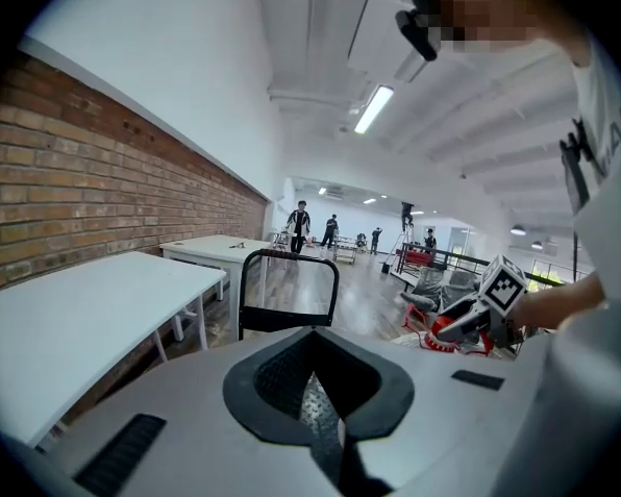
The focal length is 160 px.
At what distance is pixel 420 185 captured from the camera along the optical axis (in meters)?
3.539

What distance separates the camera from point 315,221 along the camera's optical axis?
552.2 cm

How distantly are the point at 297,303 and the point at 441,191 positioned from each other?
4768mm

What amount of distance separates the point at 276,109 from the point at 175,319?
3190 mm

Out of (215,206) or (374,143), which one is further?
(374,143)

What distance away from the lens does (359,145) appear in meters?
3.382

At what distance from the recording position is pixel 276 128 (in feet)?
7.953

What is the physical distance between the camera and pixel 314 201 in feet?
17.681

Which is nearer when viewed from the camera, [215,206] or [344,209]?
[215,206]

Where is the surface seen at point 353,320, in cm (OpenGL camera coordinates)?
(50.5, -83.7, -169.6)

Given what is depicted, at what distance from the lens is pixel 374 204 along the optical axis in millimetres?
5194

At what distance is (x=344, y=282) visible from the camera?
2988mm

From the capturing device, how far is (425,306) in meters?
1.710

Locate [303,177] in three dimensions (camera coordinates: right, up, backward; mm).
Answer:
(-156, 1659, -3492)

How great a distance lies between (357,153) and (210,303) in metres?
4.143

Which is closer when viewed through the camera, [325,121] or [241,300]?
[241,300]

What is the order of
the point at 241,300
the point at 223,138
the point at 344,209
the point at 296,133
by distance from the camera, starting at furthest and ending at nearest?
the point at 344,209, the point at 296,133, the point at 223,138, the point at 241,300

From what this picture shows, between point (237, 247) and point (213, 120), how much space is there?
962 mm

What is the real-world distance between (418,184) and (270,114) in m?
3.818

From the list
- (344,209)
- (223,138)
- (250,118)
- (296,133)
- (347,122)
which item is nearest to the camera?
(223,138)

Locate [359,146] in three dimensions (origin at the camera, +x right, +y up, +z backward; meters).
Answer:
(1.212, 2.509, -3.385)

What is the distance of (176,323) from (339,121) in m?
3.767

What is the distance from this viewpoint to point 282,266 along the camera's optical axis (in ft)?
11.339
